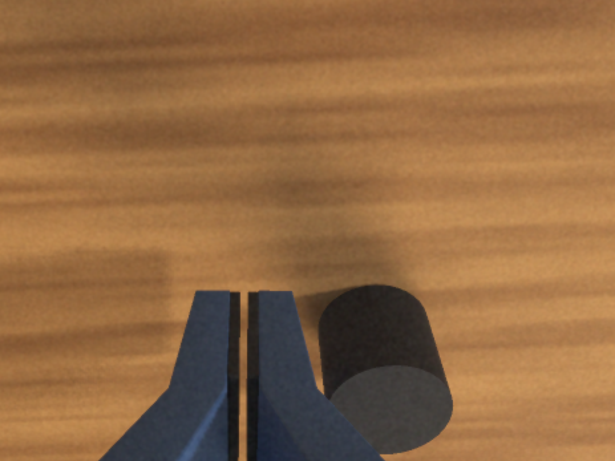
**Question:** What distance is the spot at (312, 145) from the camera at?
1. 0.11 m
2. 0.07 m
**Answer:** 1.

**Question:** Say the depth of the spot at (559, 290).
1. 0.25 m
2. 0.12 m
**Answer:** 2.

**Question:** Looking at this photo, what's the depth of the cap at (384, 368)?
1. 0.22 m
2. 0.11 m
3. 0.98 m
4. 0.47 m
**Answer:** 2.

